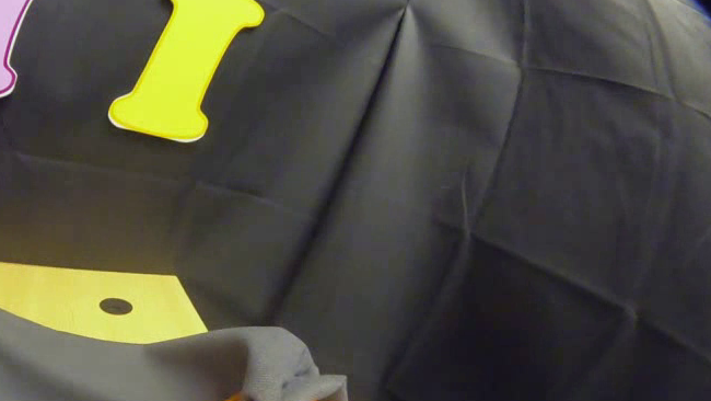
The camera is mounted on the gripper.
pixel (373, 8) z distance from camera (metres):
0.643
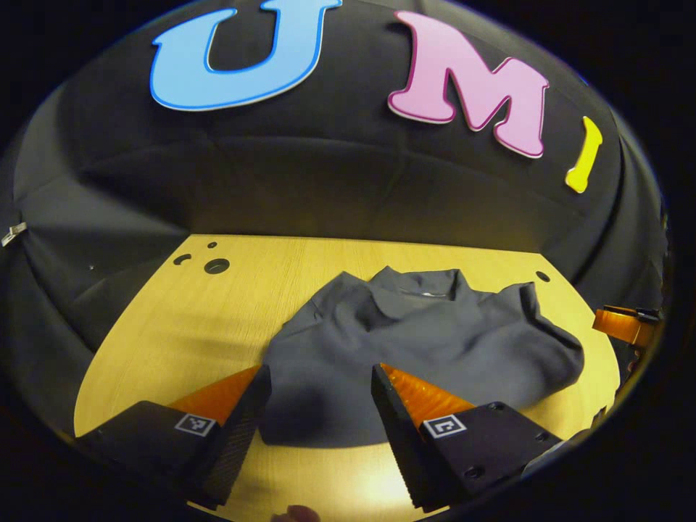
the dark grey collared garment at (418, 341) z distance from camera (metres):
0.313
